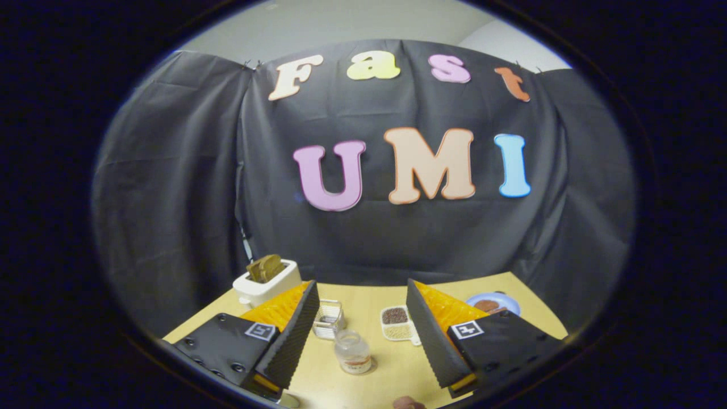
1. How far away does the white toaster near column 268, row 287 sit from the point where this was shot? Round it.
15 in
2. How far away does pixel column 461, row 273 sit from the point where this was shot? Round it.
26 in
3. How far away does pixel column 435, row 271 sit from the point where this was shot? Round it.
28 in
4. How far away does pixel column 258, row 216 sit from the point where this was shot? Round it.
33 in
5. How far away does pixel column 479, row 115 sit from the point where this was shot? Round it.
22 in
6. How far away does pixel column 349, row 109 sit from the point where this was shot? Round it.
26 in
